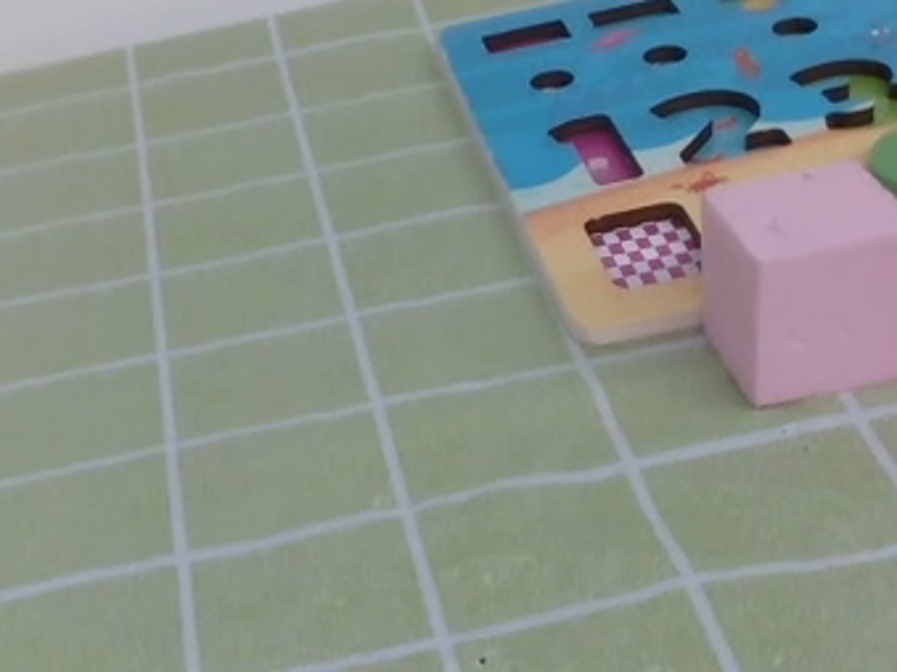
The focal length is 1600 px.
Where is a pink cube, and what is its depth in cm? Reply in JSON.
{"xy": [811, 252], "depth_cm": 32.8}
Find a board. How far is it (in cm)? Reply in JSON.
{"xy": [612, 107], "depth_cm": 45.9}
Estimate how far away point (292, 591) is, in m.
0.33
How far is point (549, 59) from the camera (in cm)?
49.2
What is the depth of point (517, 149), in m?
0.45
